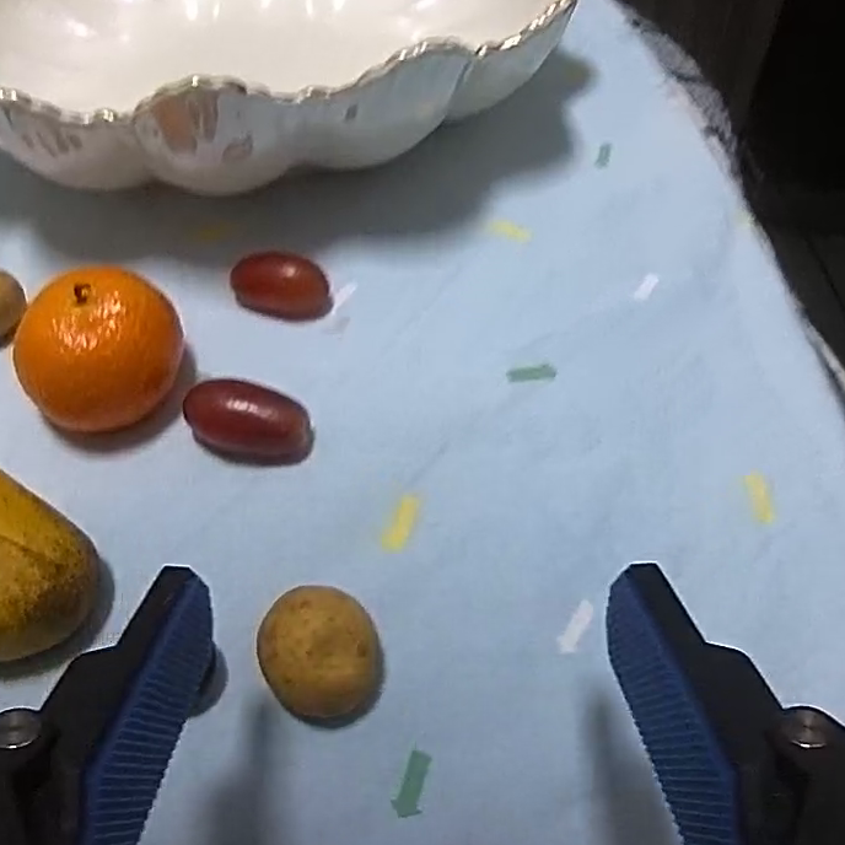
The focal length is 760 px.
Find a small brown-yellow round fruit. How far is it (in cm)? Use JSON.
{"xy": [318, 638], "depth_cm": 14.5}
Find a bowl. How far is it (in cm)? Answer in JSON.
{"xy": [249, 22], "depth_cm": 33.5}
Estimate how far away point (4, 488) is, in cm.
15.7
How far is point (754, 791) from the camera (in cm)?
6.5
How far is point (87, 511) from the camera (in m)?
0.183
